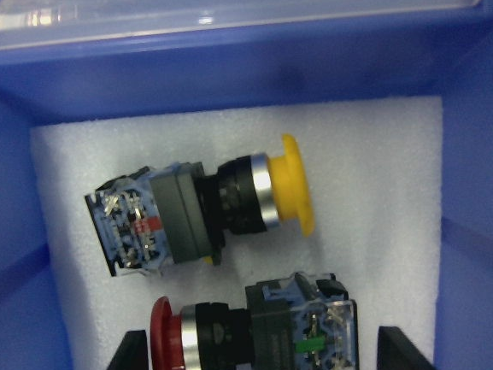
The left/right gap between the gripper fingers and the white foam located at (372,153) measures 48 millimeters to the right.
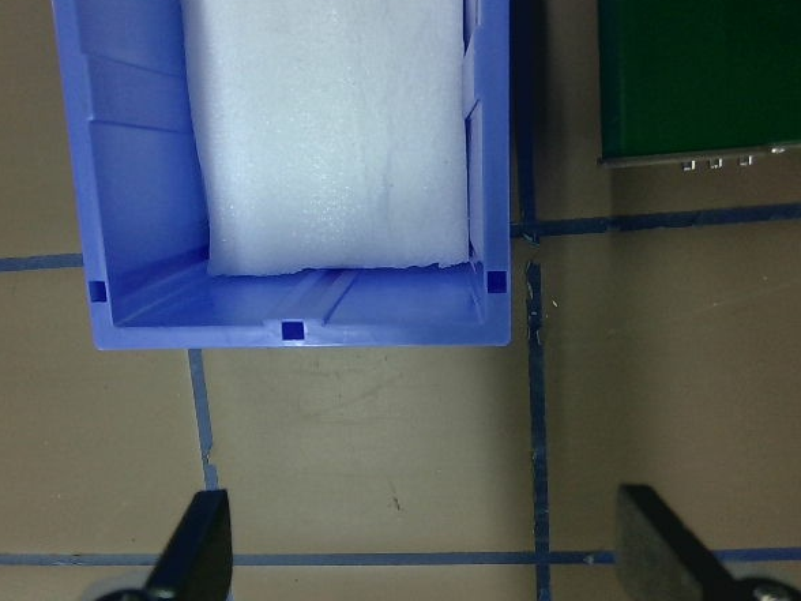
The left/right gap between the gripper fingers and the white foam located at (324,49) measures 40 millimeters to the left.
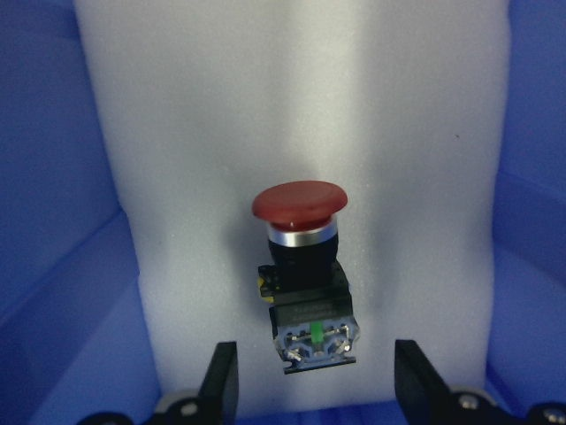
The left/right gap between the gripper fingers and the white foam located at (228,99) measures 36 millimeters to the left.
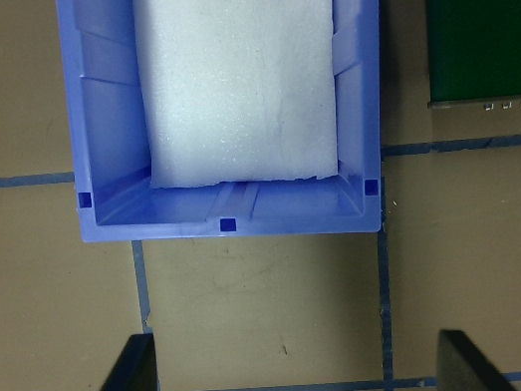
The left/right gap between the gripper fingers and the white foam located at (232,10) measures 35 millimeters to the left.
